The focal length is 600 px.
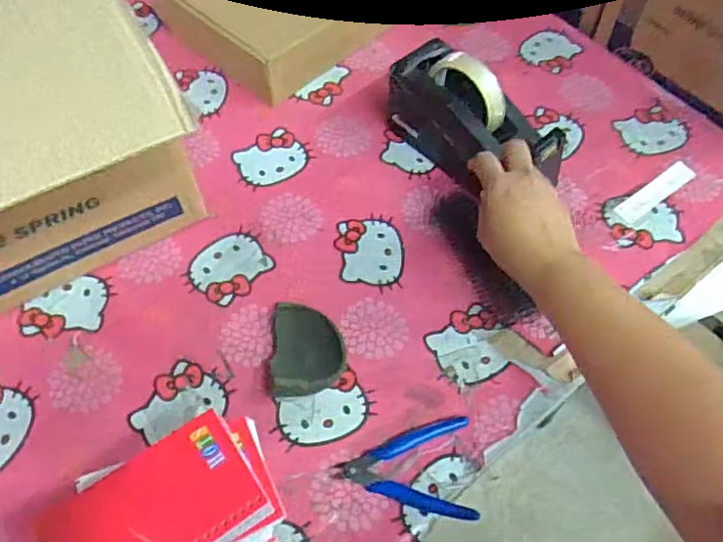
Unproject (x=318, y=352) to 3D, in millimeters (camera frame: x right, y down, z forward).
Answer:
(-39, 75, 550)

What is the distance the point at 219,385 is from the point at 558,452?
0.886m

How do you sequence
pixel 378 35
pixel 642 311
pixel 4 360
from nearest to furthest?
1. pixel 642 311
2. pixel 4 360
3. pixel 378 35

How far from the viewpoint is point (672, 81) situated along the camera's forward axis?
70.6 cm

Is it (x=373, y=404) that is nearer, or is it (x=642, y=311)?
(x=642, y=311)

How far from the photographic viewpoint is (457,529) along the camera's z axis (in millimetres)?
1169

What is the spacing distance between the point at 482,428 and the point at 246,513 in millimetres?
227

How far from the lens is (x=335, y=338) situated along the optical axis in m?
0.559

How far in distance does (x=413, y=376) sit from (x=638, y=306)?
0.710ft

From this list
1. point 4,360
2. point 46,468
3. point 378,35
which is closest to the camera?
point 46,468

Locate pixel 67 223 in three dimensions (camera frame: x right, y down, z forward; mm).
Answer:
(-268, -43, 557)

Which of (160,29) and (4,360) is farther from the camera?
(160,29)

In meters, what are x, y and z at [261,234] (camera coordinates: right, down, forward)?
(-0.106, -0.039, 0.643)

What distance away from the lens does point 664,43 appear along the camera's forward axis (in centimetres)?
69.9

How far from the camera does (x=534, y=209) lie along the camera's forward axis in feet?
1.568

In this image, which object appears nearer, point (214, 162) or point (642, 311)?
point (642, 311)

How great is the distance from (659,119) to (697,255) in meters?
0.188

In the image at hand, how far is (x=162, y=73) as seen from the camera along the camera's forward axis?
385 mm

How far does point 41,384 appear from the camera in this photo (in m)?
0.556

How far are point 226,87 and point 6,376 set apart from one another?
40.8 cm

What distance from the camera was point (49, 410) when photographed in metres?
0.546

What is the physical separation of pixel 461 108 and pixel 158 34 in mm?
444

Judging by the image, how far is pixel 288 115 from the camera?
728 mm
